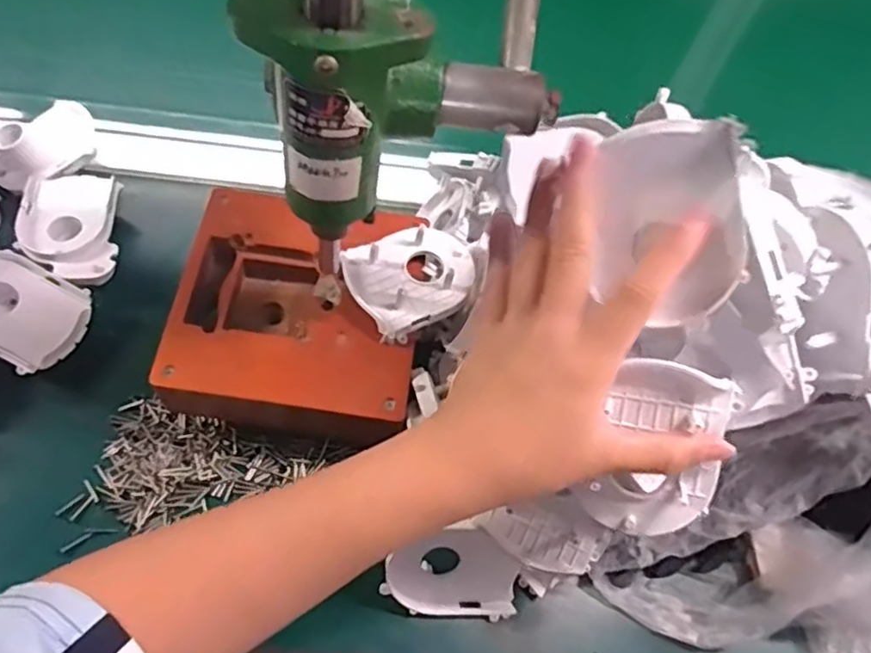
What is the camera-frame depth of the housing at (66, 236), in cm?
48.1
